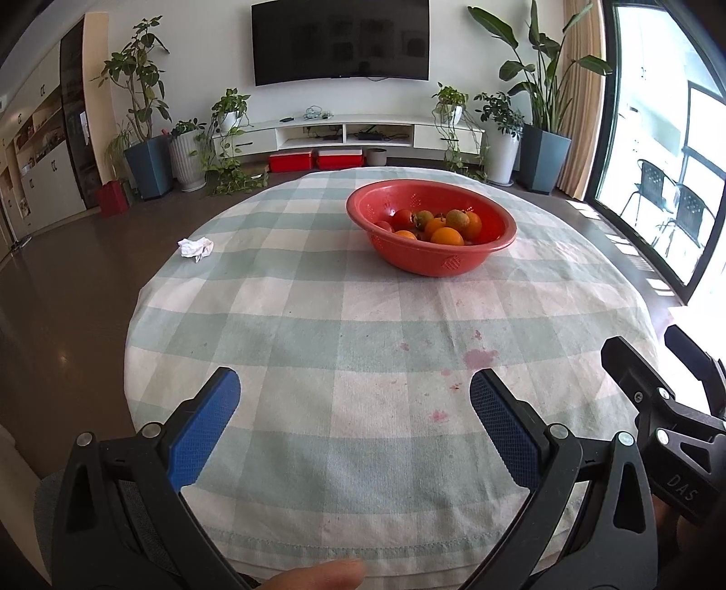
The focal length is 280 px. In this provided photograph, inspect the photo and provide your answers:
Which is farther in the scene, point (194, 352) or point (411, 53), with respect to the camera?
point (411, 53)

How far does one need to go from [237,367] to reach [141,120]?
2.550 meters

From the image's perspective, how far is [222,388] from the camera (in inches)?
3.62

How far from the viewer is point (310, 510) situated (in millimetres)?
124

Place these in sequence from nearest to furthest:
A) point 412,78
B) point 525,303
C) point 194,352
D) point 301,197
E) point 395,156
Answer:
point 194,352 → point 525,303 → point 301,197 → point 412,78 → point 395,156

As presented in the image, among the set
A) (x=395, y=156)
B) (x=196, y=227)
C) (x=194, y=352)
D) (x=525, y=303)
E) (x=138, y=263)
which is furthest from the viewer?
(x=395, y=156)

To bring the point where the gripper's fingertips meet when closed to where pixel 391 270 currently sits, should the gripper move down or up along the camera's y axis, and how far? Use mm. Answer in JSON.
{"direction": "up", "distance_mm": 56}

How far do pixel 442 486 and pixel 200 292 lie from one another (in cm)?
28.6

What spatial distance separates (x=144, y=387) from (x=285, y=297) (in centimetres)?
16.3

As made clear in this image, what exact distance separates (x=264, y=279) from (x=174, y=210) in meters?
1.956

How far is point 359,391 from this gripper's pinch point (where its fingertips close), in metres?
0.073

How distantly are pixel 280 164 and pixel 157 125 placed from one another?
50.34 inches

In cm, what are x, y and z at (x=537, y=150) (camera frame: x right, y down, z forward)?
(140.0, -107.2, 161.8)

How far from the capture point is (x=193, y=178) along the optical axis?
1.876 m

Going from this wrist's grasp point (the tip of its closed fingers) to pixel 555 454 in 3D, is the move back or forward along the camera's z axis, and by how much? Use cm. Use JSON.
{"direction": "back", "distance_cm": 7.8}

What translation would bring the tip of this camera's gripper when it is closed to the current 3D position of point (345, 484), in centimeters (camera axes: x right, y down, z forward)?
(-0.5, 8.2, 0.8)

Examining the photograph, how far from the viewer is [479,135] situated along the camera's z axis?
5.473ft

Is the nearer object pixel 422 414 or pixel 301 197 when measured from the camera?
pixel 422 414

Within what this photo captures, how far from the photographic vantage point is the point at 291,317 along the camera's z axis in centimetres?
24.8

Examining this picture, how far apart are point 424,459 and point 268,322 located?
171 mm

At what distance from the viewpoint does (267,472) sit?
14.2 cm

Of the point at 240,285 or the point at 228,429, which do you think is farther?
the point at 240,285

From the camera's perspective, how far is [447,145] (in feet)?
5.682

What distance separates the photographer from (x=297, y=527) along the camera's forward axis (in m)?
0.114

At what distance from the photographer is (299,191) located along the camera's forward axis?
0.477 meters

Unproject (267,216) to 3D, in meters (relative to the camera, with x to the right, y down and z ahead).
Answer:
(-0.133, -0.113, 0.401)

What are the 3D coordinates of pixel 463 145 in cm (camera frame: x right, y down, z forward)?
(78.7, -105.3, 172.3)
